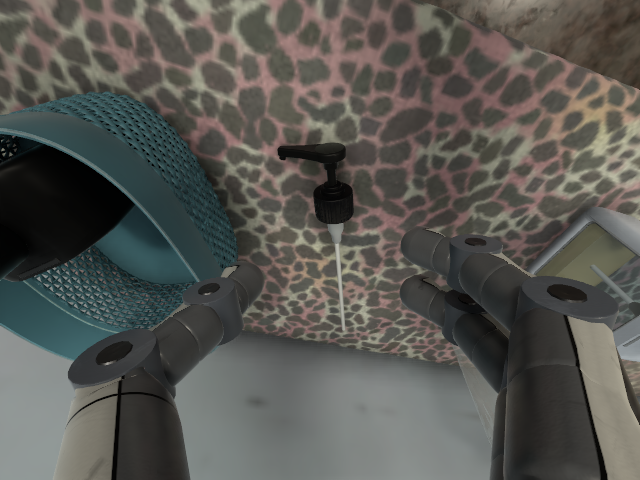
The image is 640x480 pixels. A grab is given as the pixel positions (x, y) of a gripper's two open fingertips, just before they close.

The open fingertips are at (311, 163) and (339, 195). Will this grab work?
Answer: No

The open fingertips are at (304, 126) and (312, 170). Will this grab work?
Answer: Yes

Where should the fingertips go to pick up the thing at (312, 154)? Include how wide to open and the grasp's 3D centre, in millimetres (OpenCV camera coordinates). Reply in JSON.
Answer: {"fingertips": [[307, 129], [313, 166]], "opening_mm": 30, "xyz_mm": [-7, -72, 227]}

